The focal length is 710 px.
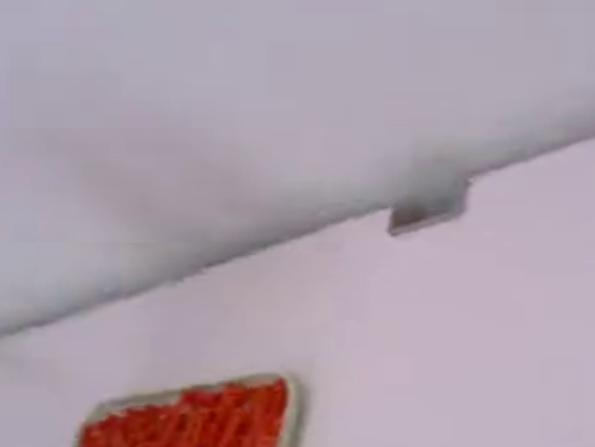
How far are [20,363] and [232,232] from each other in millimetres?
360

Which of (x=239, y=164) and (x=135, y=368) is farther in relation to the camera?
(x=135, y=368)

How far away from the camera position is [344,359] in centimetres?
46.1

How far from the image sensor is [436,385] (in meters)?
0.394

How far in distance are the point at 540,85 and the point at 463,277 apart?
5.04 inches

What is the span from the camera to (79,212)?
0.682 metres

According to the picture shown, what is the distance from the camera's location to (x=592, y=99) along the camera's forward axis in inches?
16.90

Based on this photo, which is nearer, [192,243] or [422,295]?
[422,295]

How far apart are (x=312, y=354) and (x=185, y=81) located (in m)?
0.210

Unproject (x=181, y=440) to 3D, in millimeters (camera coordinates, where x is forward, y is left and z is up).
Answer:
(499, 82, -154)

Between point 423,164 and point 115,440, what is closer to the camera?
point 423,164

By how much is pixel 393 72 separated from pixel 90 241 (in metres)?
0.384

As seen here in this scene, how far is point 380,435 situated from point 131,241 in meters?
0.376

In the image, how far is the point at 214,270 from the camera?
0.655m

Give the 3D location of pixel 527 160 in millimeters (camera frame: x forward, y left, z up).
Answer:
(457, -152, 42)

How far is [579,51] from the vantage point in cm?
40.7

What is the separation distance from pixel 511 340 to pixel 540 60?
170 mm

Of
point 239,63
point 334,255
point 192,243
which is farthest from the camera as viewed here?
point 192,243

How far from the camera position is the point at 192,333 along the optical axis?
616 millimetres

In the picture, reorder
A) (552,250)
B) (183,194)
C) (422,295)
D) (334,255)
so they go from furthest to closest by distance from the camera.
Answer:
1. (183,194)
2. (334,255)
3. (422,295)
4. (552,250)

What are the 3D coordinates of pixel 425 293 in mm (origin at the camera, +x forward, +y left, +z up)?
(446, -82, -45)

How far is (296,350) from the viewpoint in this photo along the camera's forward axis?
501mm

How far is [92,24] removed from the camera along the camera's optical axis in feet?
1.643
